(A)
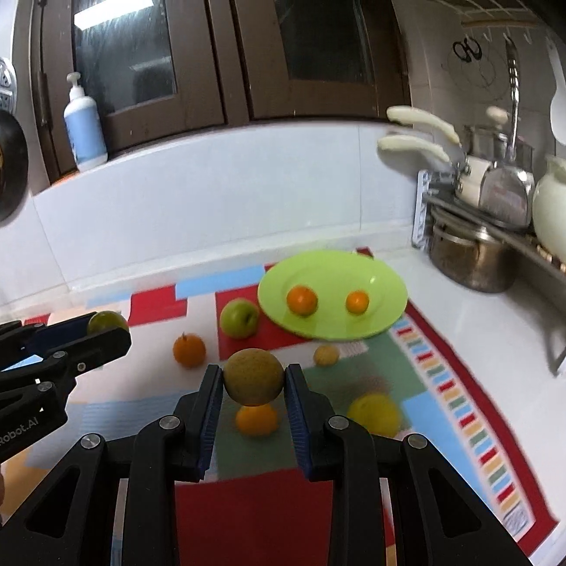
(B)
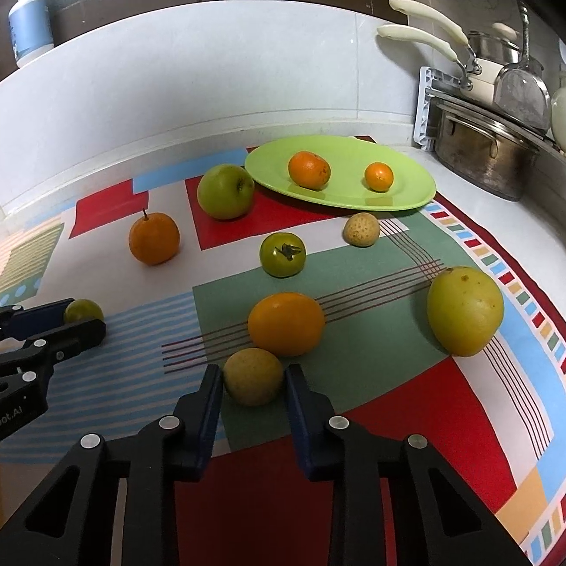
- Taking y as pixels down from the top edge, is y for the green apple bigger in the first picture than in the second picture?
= yes
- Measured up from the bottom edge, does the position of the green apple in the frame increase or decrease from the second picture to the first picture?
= decrease
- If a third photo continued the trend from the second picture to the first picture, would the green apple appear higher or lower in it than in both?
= lower
